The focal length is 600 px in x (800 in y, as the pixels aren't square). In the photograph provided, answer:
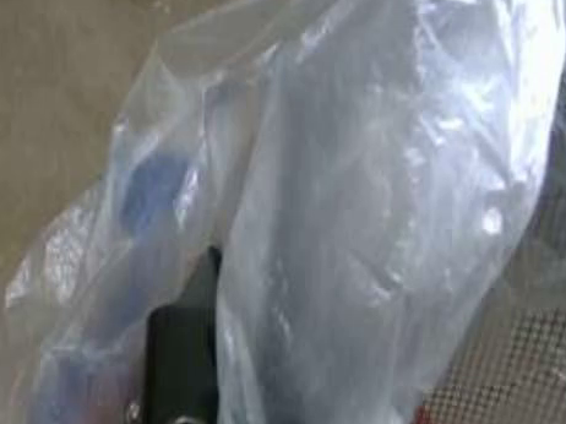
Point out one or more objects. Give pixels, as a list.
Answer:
- crinkly clear bag (359, 164)

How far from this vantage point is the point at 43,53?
0.93 metres

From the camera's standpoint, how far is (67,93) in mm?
908

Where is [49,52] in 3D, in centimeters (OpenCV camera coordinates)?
(-37.6, -19.5, 94.2)

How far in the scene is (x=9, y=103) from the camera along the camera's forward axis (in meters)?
0.81

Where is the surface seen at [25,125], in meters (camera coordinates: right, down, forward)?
(-0.361, -0.093, 0.806)

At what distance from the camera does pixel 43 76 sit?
89.5 centimetres

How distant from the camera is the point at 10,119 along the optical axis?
2.617ft

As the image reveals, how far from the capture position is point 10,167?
74.6 cm

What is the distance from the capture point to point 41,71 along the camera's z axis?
2.951ft

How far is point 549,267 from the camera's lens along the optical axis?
0.665 ft
